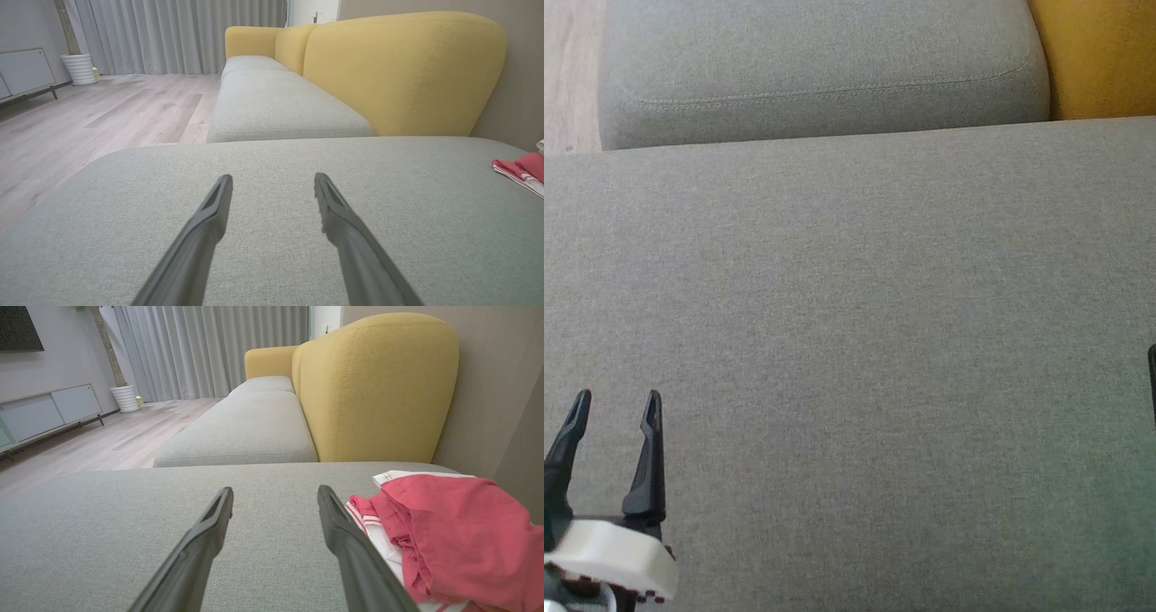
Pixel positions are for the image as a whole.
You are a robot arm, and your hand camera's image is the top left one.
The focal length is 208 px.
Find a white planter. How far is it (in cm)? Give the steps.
Position in the image: (79, 69)
Endpoints: (69, 73), (93, 62)
Size in the image = √((93 − 69)² + (73 − 62)²) = 26 px
Actual size ≈ 30.2 cm
Distance = focal length × actual size ÷ size in the image = 208 × 30.2 ÷ 26 = 241.6 cm
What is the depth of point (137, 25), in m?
2.990
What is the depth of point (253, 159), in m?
0.401
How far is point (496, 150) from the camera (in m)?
0.481
